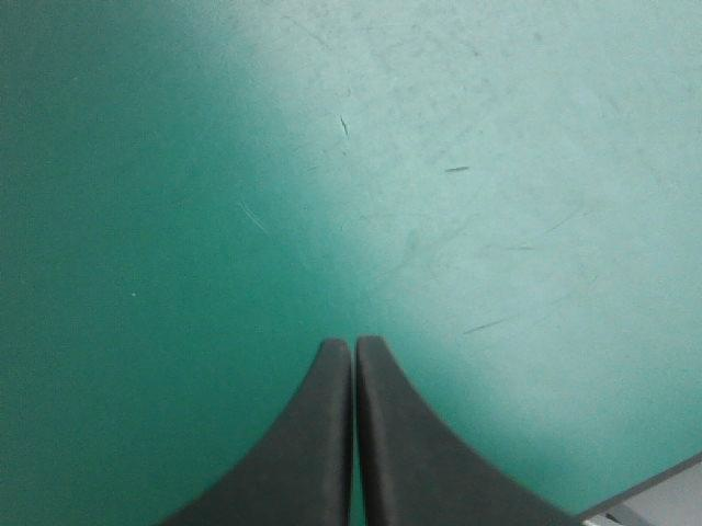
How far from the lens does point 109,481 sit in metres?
0.209

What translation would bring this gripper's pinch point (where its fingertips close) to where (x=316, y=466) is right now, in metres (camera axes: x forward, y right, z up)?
(-0.049, -0.006, 0.002)

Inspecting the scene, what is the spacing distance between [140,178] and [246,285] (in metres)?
0.069

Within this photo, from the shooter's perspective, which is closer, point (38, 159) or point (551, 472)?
point (551, 472)

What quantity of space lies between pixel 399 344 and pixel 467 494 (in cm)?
14.2

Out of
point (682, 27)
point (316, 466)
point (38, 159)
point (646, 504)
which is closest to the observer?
point (316, 466)

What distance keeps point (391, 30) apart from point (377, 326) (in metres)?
0.126

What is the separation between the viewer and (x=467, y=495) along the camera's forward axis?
63 millimetres

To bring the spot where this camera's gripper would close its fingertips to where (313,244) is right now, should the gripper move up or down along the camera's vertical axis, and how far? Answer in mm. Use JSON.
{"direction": "up", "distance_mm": 28}

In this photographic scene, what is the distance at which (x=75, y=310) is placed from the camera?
8.94 inches

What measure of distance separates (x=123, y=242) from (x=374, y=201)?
0.353 feet

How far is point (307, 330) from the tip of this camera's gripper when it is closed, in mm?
92

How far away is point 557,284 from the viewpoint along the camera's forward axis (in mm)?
200

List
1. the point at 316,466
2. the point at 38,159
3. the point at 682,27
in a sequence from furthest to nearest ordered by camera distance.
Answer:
the point at 38,159 → the point at 682,27 → the point at 316,466

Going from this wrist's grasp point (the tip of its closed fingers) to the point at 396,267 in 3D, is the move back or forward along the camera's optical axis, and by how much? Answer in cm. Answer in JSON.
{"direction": "forward", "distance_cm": 9.0}

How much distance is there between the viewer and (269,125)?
0.763 feet

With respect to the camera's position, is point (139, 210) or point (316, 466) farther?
point (139, 210)

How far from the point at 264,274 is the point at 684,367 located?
15.5 centimetres

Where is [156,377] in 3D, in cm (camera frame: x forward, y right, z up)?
(21.5, -7.5, -5.6)

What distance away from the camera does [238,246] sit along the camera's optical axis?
0.729 feet

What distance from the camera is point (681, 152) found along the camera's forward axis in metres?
0.204

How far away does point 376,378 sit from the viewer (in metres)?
0.096

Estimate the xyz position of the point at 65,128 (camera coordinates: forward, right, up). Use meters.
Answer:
(0.247, -0.127, 0.049)

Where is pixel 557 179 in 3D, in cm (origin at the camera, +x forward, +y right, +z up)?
(20.9, 8.1, 2.2)

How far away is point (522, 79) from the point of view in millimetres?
220

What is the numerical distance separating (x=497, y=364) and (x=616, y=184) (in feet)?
0.266

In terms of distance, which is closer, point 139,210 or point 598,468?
point 598,468
